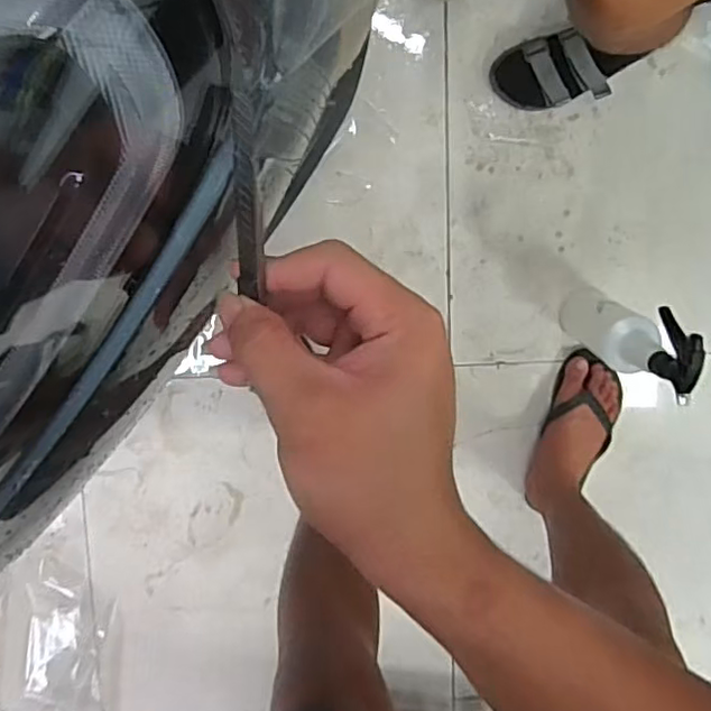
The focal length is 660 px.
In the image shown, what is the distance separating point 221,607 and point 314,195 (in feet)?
2.336

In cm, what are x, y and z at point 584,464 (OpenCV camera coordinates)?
(35.3, 15.1, 109.5)

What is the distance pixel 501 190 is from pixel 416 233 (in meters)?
0.147

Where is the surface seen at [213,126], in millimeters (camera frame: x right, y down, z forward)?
(-49, -80, 212)

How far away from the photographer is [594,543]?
894mm

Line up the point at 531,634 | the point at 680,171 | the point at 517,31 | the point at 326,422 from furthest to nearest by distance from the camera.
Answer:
the point at 680,171
the point at 517,31
the point at 531,634
the point at 326,422

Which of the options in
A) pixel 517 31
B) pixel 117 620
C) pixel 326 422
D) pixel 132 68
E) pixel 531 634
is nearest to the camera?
pixel 132 68

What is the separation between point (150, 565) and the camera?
3.859 feet

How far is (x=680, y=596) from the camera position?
123.1 cm

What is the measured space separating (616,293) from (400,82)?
479mm

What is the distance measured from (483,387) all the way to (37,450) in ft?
2.953

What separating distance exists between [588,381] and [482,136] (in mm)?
419

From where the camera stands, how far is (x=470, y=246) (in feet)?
3.365

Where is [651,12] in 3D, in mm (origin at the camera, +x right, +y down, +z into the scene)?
(252, -293, 518)

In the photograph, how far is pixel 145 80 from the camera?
18.2 centimetres

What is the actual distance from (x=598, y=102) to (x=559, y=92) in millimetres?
95

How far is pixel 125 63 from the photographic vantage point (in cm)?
17.3

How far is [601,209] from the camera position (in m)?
1.009

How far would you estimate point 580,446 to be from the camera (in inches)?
42.25

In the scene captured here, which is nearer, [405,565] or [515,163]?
[405,565]

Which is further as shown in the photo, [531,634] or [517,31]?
[517,31]

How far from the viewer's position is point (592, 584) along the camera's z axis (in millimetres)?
847

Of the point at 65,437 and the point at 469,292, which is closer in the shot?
the point at 65,437
